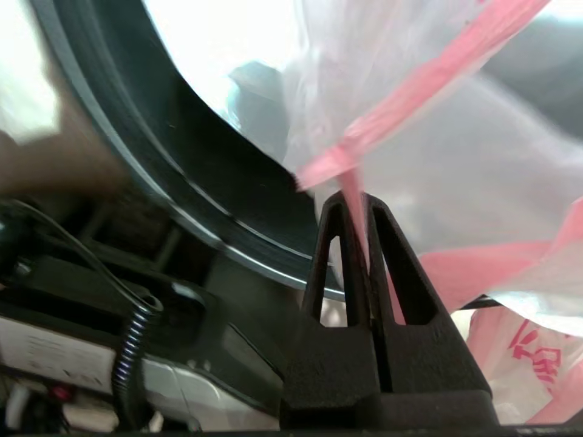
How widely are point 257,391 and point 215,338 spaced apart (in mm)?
62

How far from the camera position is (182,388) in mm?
334

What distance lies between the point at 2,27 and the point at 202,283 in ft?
1.035

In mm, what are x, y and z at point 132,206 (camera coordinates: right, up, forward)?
(-164, 12, 418)

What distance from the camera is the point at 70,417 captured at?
0.386 m

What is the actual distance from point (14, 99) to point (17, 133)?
4.4 centimetres

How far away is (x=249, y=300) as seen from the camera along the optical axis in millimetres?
446

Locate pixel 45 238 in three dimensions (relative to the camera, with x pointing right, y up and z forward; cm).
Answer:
(-20.2, -1.6, 33.7)

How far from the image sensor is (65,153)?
1.634ft

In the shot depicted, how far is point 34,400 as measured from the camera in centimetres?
37.9

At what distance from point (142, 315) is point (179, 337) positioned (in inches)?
2.23

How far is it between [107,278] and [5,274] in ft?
0.250

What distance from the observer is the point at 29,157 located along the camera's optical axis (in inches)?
19.82

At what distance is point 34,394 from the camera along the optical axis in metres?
0.376

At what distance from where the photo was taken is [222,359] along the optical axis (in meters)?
0.346

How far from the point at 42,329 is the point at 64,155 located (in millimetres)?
271

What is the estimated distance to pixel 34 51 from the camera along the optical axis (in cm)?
41.8

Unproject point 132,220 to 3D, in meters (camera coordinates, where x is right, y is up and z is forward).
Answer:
(-0.162, -0.002, 0.415)
